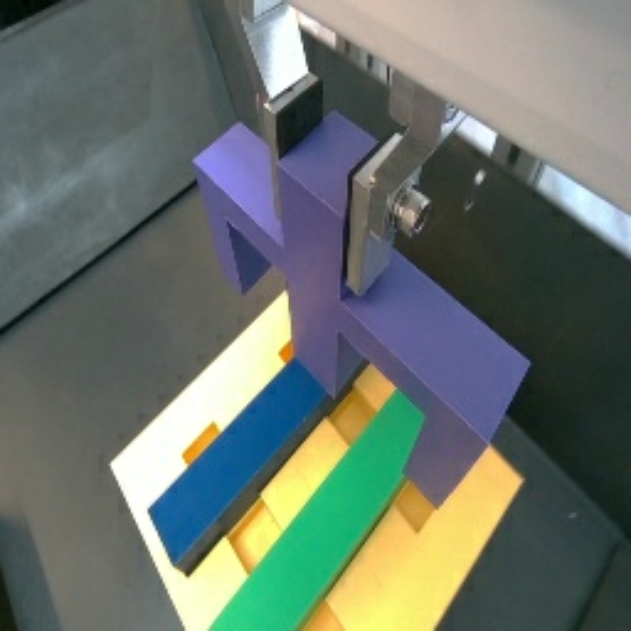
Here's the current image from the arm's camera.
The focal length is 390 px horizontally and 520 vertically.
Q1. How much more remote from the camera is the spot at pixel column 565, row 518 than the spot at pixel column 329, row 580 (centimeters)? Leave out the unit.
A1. 8.2

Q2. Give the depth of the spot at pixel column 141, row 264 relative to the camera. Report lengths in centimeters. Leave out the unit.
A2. 47.2

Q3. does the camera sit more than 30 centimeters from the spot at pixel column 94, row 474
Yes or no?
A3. Yes.

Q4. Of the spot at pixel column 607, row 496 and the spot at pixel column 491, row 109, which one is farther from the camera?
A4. spot at pixel column 607, row 496

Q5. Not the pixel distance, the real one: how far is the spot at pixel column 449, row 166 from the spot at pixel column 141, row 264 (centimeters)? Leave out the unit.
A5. 36.1

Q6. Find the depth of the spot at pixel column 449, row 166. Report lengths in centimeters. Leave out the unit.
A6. 32.5

